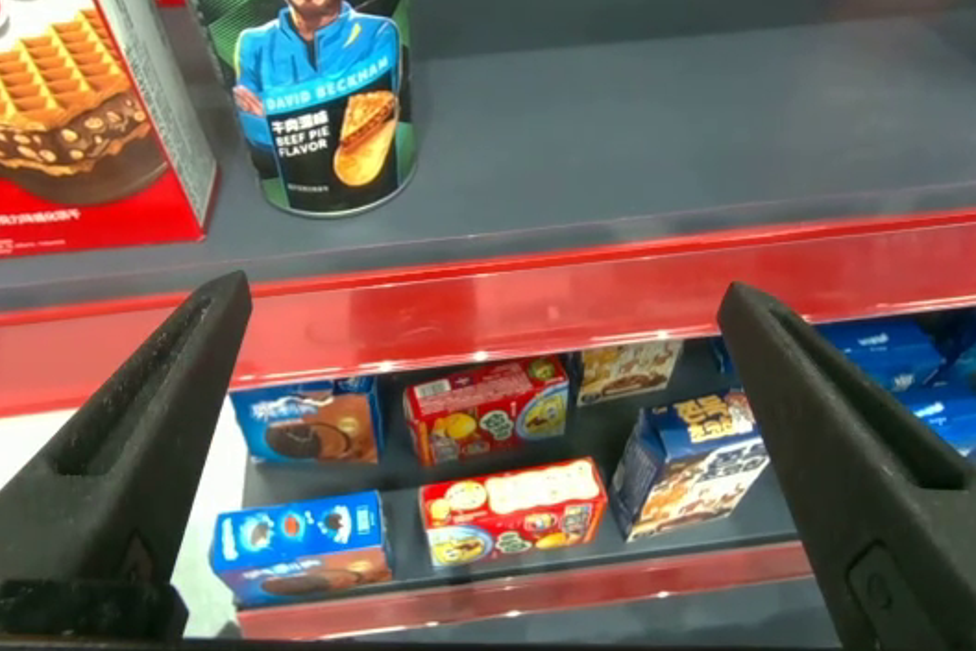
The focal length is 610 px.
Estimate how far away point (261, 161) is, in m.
0.224
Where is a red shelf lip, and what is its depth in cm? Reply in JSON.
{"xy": [708, 572], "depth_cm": 55.8}
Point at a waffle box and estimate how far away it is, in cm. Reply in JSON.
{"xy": [23, 128], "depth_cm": 18.9}
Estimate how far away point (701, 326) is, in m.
0.237
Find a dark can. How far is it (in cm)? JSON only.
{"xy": [311, 47], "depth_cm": 18.8}
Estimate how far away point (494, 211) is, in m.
0.232
